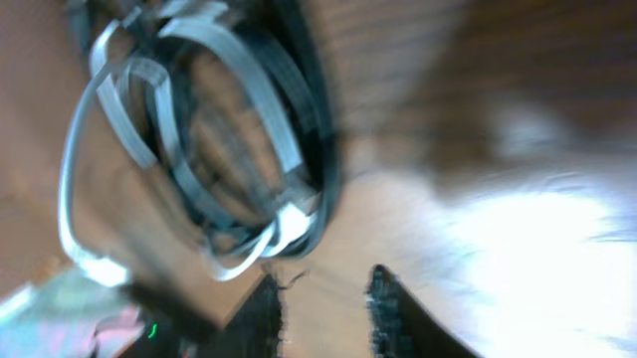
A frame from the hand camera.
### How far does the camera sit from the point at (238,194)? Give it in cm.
17.4 cm.

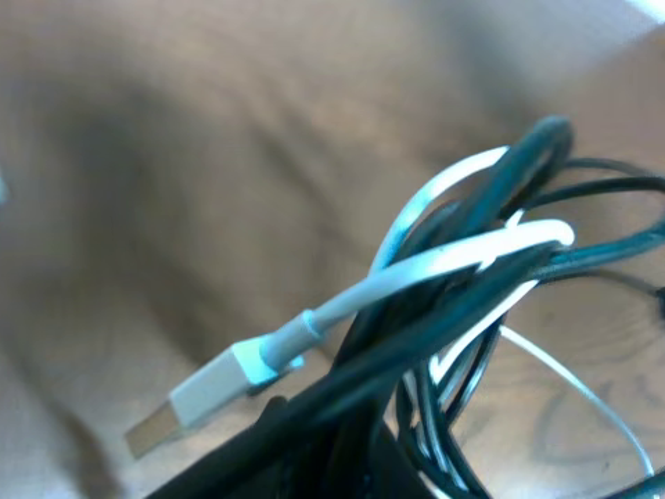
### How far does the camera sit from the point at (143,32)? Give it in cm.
22.2 cm.

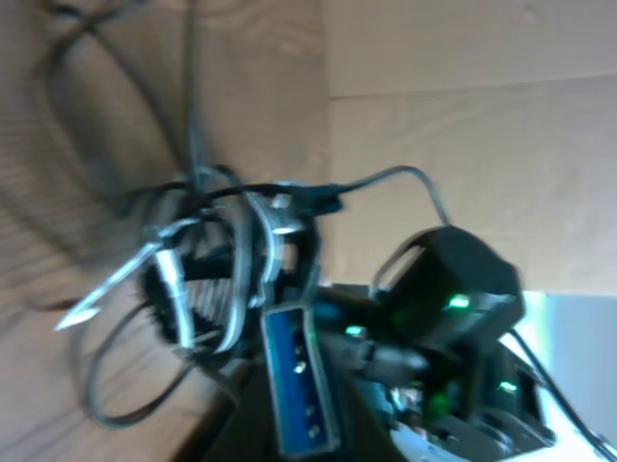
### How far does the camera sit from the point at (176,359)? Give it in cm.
37.2 cm.

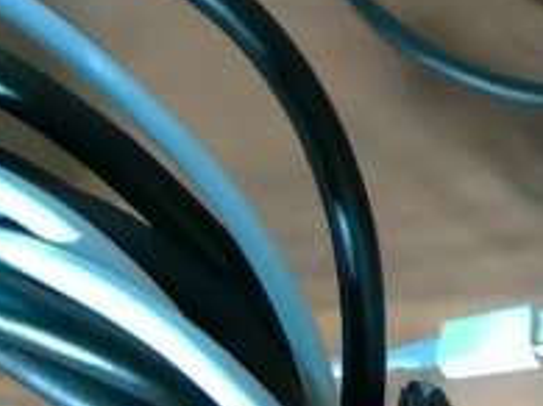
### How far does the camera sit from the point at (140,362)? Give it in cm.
8.4 cm.

